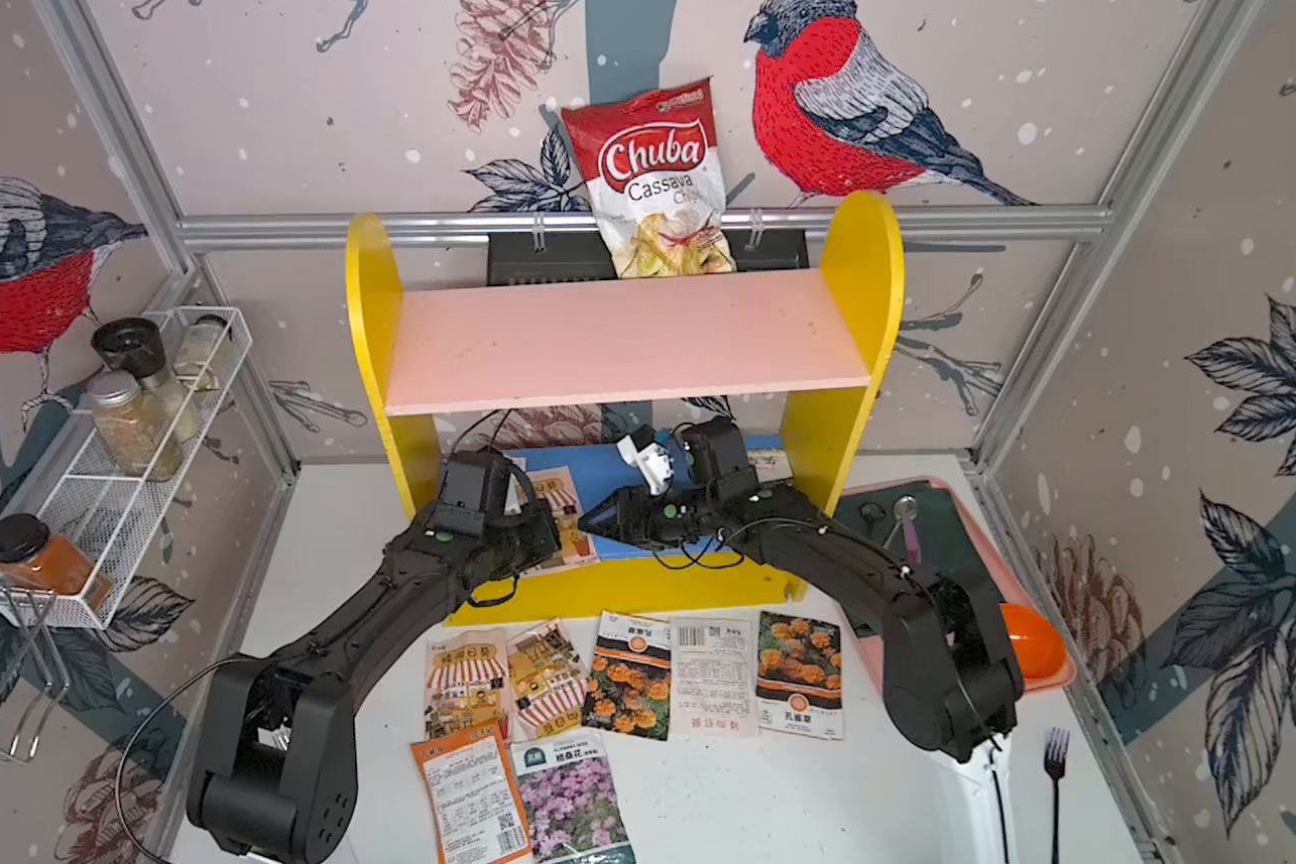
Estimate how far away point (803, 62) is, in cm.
84.0
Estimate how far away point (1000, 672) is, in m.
0.587
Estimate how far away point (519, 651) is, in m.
0.998
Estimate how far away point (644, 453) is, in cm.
89.2
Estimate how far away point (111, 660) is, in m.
0.853
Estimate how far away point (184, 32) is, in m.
0.790
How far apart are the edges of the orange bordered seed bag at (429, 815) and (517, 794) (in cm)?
10.7
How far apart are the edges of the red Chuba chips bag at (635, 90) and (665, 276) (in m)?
0.209
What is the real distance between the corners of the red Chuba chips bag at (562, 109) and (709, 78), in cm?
18.1
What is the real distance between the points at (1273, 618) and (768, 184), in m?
0.741
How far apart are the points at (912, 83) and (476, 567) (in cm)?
75.2
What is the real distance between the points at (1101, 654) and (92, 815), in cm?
127.1
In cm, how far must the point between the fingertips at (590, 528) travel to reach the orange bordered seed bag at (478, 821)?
37.1
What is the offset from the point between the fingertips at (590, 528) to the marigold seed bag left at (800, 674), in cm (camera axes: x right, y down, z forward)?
27.8, 19.5, 4.5
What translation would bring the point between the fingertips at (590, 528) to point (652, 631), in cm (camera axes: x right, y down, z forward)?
8.4, 14.3, 8.5
